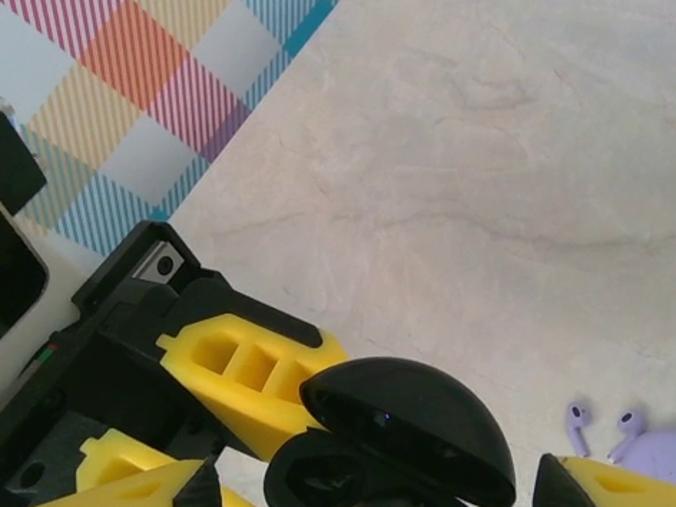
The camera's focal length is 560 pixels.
closer: point (238, 500) or point (597, 304) ... Point (238, 500)
point (453, 16) depth from viewpoint ... 556 mm
depth reading for point (298, 484) ... 114 mm
